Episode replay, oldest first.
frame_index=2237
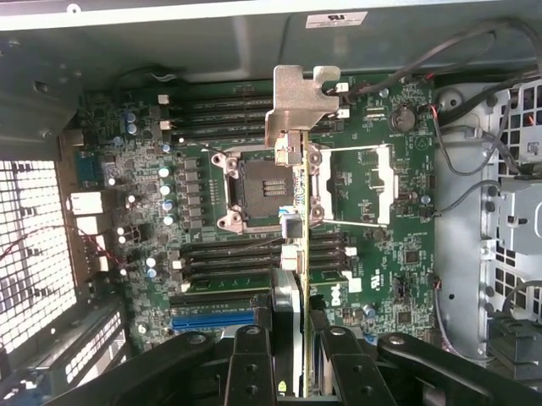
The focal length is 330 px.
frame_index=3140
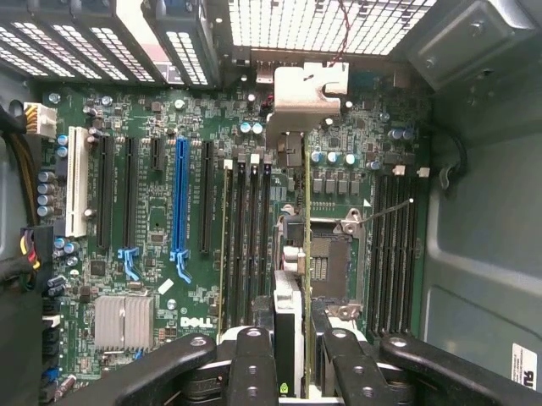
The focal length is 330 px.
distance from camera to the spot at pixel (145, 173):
27.2 centimeters
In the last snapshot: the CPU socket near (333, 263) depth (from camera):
27.9 centimeters
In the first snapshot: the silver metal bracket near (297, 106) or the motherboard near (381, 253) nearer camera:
the silver metal bracket
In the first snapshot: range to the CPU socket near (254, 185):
28.8 centimeters
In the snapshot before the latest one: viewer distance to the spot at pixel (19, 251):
20.6 centimeters
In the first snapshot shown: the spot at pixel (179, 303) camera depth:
29.8 centimeters
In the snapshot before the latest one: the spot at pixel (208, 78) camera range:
27.2 centimeters
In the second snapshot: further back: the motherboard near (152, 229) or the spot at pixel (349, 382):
the motherboard near (152, 229)
